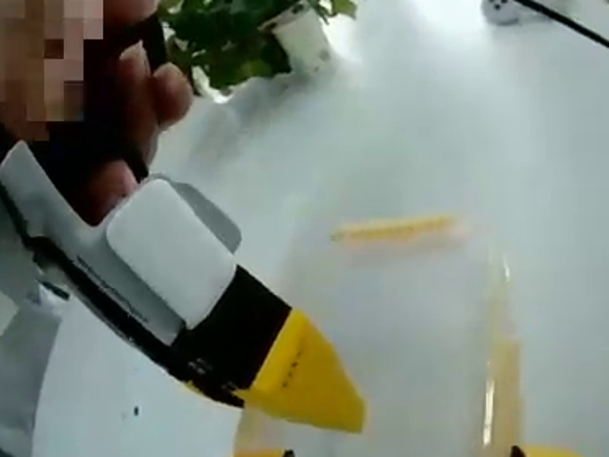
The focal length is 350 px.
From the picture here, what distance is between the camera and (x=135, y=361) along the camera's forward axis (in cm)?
36.8

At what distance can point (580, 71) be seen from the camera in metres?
0.253

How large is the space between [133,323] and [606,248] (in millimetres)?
234

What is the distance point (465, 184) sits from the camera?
242mm

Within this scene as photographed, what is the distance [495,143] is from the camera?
0.252 metres

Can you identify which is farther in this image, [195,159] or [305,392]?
[195,159]

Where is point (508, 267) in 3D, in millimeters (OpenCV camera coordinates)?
(123, 21, 184)

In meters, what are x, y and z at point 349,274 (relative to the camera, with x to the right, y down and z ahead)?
(0.033, 0.034, 0.252)

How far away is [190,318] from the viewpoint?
7.1 centimetres

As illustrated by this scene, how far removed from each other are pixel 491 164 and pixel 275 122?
0.349 meters

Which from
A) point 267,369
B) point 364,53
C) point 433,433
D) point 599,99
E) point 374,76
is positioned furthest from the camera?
point 364,53

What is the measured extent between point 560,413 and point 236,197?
39.6cm

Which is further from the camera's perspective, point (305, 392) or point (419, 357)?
point (419, 357)

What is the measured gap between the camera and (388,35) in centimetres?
53.6

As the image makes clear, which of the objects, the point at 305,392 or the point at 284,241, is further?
the point at 284,241

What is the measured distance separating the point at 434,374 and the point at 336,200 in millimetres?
181

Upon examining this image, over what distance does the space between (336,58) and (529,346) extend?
0.563 metres

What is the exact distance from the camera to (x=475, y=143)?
0.865 feet

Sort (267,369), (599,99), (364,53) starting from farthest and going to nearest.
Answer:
(364,53) → (599,99) → (267,369)

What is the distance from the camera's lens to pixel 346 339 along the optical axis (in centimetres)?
22.1

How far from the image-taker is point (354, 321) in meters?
0.226

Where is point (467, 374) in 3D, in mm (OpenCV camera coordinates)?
(87, 79, 161)

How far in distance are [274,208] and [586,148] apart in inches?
11.61
